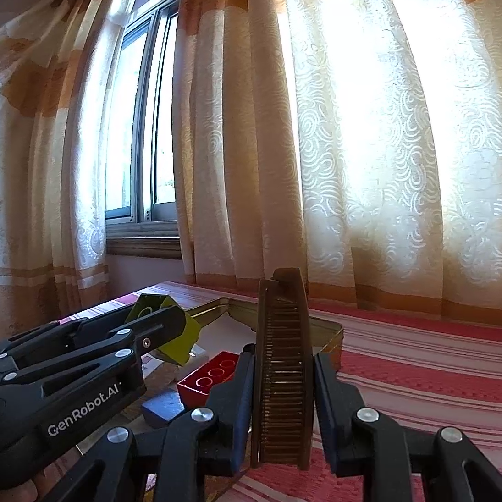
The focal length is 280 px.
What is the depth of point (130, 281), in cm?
85.6
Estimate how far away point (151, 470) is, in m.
0.063
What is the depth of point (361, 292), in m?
0.513
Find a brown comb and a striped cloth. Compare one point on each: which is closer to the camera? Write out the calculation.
Brown comb: at (284, 360), depth ≈ 11.6 cm
Striped cloth: at (485, 381), depth ≈ 26.2 cm
Depths: 11.6 < 26.2
Closer: brown comb
